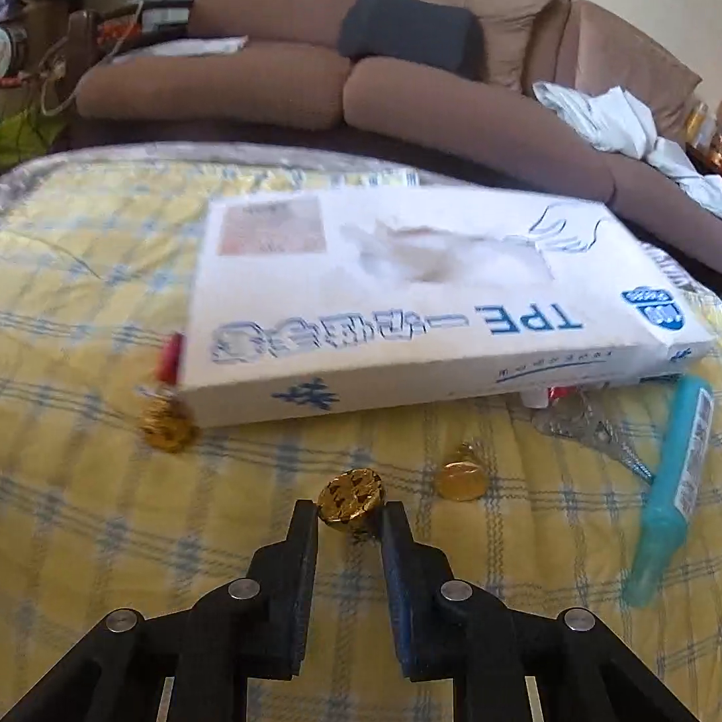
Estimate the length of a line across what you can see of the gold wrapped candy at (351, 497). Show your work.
True size ≈ 2.1 cm
Edge pixels: (341, 530), (361, 468)
Apparent size = √((361 - 341)² + (530 - 468)²) = 65 px
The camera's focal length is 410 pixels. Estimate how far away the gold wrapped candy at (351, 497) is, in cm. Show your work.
Distance = focal length × true size / apparent size = 410 × 2.1 / 65 = 13.2 cm
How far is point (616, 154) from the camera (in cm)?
73.2
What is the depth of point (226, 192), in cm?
25.6
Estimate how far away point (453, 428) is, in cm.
17.5
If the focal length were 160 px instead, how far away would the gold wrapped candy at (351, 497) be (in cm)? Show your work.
Distance = focal length × true size / apparent size = 160 × 2.1 / 65 = 5.2 cm
